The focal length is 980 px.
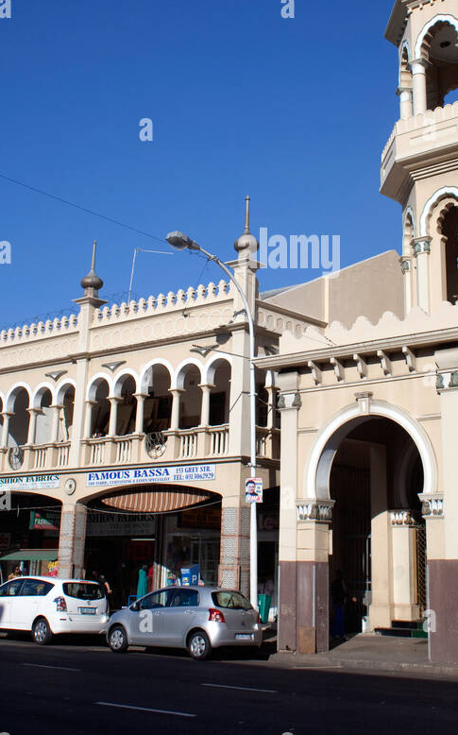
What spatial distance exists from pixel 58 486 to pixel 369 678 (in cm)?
1771

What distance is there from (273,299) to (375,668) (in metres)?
12.6

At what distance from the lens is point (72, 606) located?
81.6 feet

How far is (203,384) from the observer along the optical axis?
2860 centimetres

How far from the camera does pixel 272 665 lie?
65.6 ft

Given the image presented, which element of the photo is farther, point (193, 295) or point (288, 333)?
point (193, 295)

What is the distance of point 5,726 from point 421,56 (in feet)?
68.4

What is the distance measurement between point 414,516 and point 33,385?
15.3 m

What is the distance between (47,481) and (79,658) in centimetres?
1393

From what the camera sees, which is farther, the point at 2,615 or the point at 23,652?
the point at 2,615

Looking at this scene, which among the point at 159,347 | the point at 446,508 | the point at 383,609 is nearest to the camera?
the point at 446,508

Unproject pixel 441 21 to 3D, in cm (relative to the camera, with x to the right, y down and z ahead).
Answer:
(567, -924, 2536)

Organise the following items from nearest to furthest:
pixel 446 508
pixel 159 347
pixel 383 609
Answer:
pixel 446 508 < pixel 383 609 < pixel 159 347

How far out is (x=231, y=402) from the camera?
91.0 ft

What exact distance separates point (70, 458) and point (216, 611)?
13.2m

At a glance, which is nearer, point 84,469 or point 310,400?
point 310,400

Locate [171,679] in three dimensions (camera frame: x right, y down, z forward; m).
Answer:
(-0.89, 4.89, 15.88)

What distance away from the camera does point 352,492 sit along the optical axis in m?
27.8

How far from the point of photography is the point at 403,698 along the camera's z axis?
13.9 metres

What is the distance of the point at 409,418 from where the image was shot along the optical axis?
2118 cm

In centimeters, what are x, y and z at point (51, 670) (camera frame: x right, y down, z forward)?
(-297, 507, 1710)

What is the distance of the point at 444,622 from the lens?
20.0m

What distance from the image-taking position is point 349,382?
73.5ft
